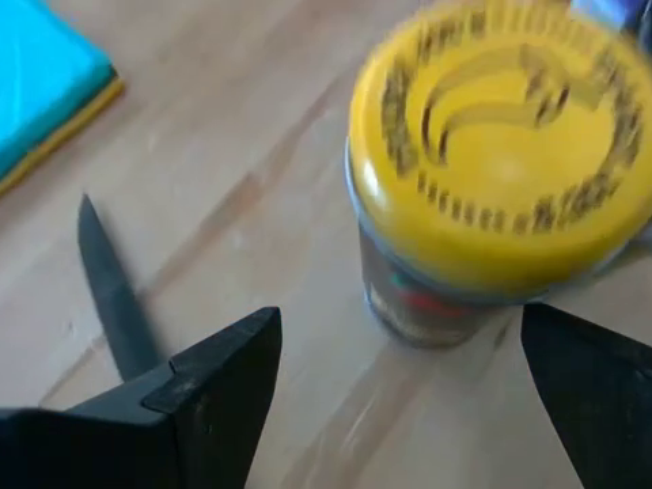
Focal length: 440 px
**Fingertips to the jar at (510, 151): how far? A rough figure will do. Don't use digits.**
Fifty-five millimetres

